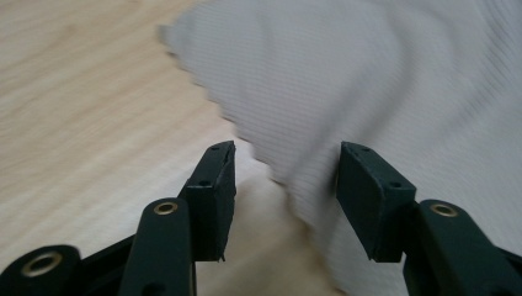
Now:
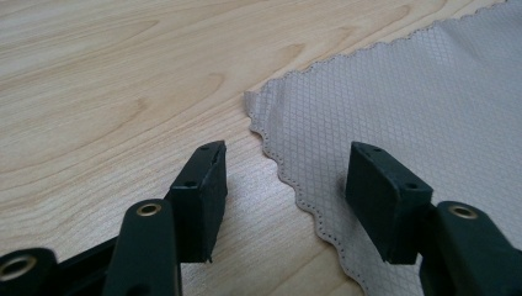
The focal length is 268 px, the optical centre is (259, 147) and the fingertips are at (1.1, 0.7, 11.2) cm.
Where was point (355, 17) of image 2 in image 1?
out of view
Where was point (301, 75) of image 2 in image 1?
[207, 5]
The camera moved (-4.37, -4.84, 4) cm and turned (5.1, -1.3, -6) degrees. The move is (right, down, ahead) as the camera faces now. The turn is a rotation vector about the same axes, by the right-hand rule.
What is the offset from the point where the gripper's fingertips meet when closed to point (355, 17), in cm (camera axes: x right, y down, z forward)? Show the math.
Same point in image 1: out of view, so can't triangulate
Estimated depth: about 16.9 cm
Right of the camera = (x - centre x) * depth / focal length = (355 - 259) * 16.9 / 268 = 6.1 cm
Down from the camera = (y - centre y) * depth / focal length = (17 - 147) * 16.9 / 268 = -8.2 cm
Offset = (right, down, depth) - fingertips = (6.1, -8.2, 16.9) - (1.1, 0.7, 11.2) = (5.0, -8.9, 5.7) cm
Between the fingers? no
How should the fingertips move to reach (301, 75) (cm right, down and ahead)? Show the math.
Same point in image 1: (207, 5)
Lens distortion: small
Corrected for the turn = (207, 5) rotated by (-5.1, 1.3, 6) degrees = (229, 31)
Shift in x = 229 - 301 = -72 px
Pixels from centre = 229 - 259 = -30 px
Depth = (focal length * move right - pixels from centre * move ahead) / shift = (268 * (-4.37) - (-30) * 4) / (-72) = (-1171.16 - (-120)) / (-72) = -1051.16 / (-72) = 14.6 cm
Right of the camera = (x - centre x) * depth / focal length = (301 - 259) * 14.6 / 268 = 2.3 cm
Down from the camera = (y - centre y) * depth / focal length = (75 - 147) * 14.6 / 268 = -3.9 cm
Offset = (right, down, depth) - fingertips = (2.3, -3.9, 14.6) - (1.1, 0.7, 11.2) = (1.2, -4.6, 3.4) cm
Between the fingers? no
